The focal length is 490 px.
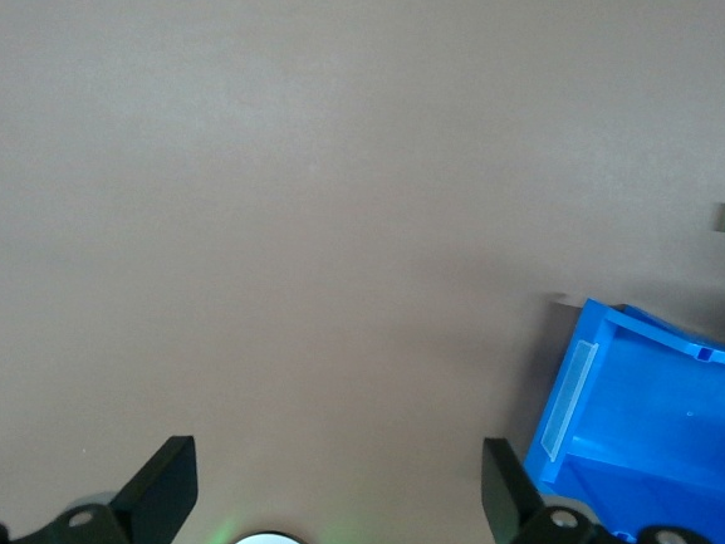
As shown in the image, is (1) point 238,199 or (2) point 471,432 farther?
(2) point 471,432

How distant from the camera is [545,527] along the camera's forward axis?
101 mm

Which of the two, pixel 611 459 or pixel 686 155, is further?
pixel 611 459

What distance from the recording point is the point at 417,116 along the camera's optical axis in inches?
23.06

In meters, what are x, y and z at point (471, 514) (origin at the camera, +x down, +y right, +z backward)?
(0.349, 0.157, -0.684)

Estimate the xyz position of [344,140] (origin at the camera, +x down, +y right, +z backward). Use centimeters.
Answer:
(-15.9, -2.1, -59.5)

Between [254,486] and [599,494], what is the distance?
46.3cm

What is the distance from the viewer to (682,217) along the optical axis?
1.950 ft

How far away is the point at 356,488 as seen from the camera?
2.243 ft

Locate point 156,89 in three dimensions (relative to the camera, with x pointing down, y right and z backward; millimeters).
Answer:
(-219, -248, -594)

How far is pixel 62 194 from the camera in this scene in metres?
0.622

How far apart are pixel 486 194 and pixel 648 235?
0.211 m

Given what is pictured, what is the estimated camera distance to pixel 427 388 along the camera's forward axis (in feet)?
2.134

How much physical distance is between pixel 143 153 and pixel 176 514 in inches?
22.16

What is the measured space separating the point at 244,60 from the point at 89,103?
19.8 centimetres

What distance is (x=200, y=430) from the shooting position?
67.7 centimetres

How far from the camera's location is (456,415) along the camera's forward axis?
0.656m

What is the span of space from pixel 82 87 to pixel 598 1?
0.615 m

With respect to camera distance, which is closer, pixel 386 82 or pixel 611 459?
pixel 386 82

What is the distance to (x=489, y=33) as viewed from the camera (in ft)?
1.853

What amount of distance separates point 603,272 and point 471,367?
208mm
